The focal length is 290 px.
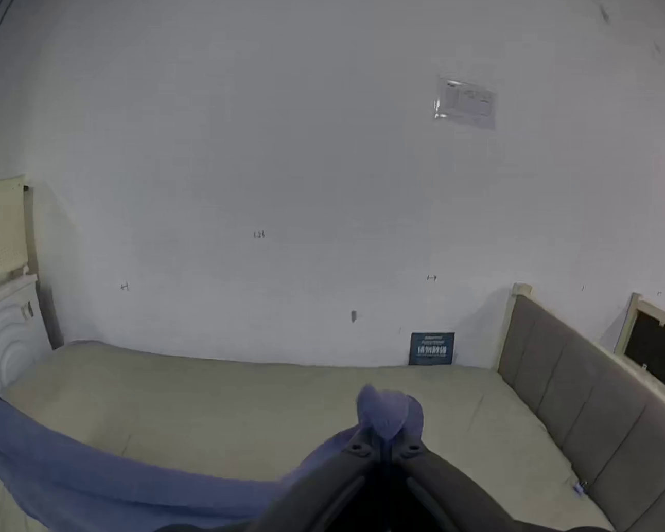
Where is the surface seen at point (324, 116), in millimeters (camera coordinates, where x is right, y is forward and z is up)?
(-45, 905, 497)

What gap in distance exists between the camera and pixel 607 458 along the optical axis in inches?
13.09

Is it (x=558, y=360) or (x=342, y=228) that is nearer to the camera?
(x=558, y=360)

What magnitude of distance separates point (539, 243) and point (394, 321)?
0.662 m

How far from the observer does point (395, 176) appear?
0.937 meters

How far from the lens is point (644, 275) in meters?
0.927

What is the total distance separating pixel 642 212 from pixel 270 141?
169.5cm

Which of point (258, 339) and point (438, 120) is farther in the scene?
point (258, 339)

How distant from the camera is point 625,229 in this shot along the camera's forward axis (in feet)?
2.923

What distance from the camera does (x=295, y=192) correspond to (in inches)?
38.04

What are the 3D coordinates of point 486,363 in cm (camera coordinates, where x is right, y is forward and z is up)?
(64.2, 106.4, -40.7)

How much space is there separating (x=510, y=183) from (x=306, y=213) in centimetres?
74.0

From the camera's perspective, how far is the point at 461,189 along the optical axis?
3.051ft

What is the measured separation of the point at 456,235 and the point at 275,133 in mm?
719

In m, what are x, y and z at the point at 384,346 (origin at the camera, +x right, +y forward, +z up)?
(0.196, 1.074, -0.305)

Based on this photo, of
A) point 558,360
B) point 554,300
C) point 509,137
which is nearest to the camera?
point 558,360

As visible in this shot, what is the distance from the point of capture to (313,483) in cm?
6.7

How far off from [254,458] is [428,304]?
2.548ft

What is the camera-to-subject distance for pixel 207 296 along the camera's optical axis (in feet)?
3.477

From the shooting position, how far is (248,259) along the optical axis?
1.023 m

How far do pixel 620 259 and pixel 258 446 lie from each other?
1674 mm

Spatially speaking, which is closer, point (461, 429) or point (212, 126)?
point (461, 429)

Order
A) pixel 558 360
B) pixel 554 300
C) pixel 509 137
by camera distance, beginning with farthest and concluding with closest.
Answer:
pixel 554 300 > pixel 509 137 > pixel 558 360
